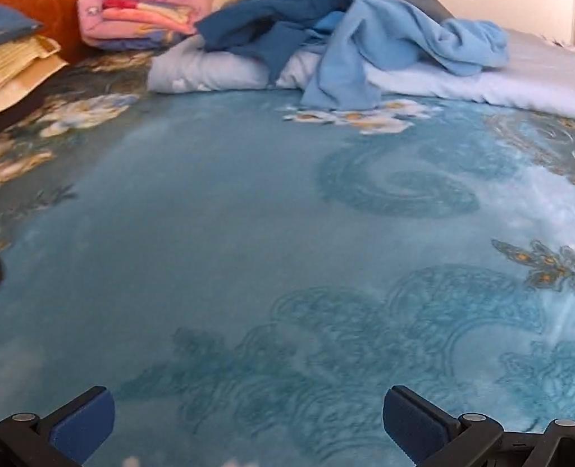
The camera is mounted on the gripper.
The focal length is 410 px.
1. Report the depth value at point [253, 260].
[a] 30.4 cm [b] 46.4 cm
a
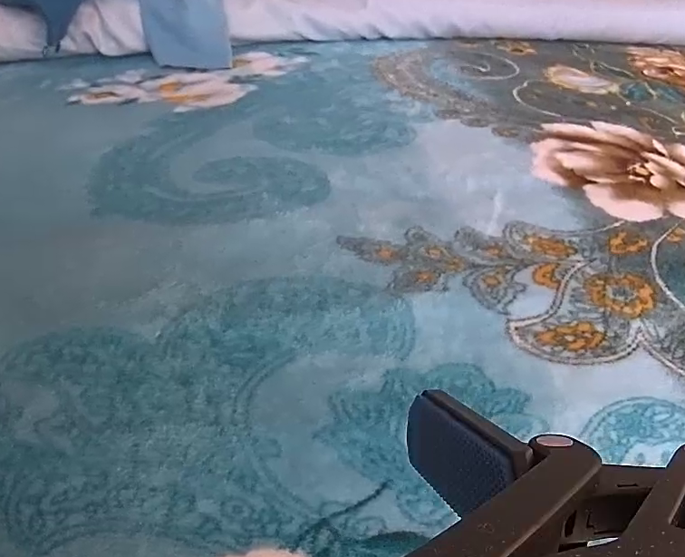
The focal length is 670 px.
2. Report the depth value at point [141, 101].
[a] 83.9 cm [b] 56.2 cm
b
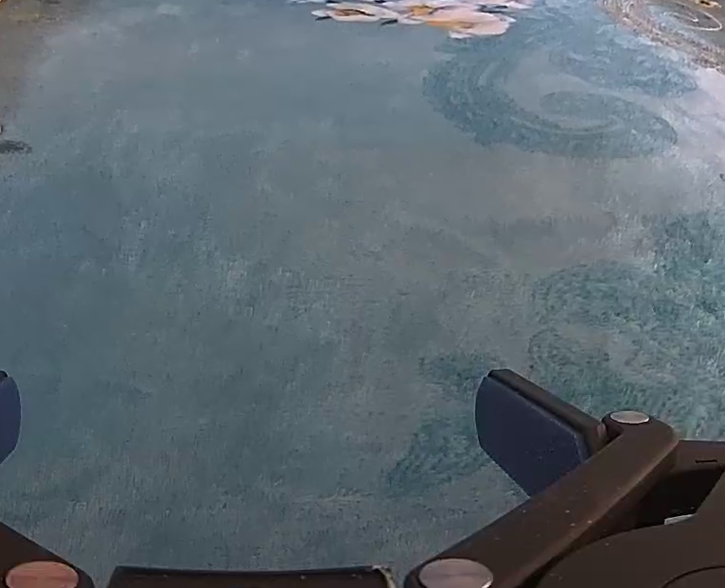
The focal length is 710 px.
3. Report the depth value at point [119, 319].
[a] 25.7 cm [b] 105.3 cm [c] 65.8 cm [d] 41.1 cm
a
